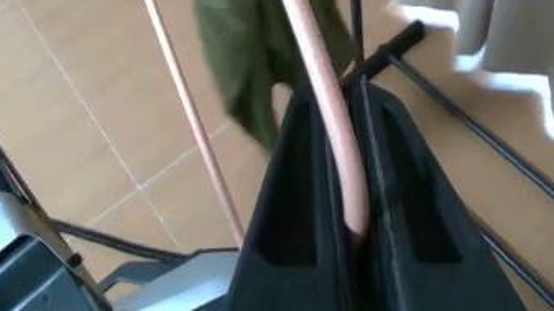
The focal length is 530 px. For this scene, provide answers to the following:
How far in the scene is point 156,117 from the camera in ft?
4.086

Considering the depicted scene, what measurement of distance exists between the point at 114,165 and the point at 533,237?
34.65 inches

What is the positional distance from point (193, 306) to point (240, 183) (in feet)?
1.290

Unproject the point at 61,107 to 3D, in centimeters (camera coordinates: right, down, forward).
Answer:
(-52.5, -11.8, 132.8)

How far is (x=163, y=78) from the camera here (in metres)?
1.288

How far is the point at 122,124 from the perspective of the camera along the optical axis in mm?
1263

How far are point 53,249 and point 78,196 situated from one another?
0.829 meters

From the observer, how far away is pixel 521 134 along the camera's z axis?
1032mm

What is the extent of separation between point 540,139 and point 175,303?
0.739 m

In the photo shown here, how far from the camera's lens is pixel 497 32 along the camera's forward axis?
1020mm

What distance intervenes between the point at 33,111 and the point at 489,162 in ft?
3.514

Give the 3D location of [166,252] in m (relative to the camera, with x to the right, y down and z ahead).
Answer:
(-0.220, 0.194, 1.102)

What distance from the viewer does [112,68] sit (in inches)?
52.65

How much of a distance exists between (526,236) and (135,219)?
77.5cm

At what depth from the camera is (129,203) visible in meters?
1.174

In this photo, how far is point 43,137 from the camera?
1303 millimetres

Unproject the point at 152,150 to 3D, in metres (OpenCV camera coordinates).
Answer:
(-0.278, -0.013, 1.213)

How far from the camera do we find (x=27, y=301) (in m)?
0.425
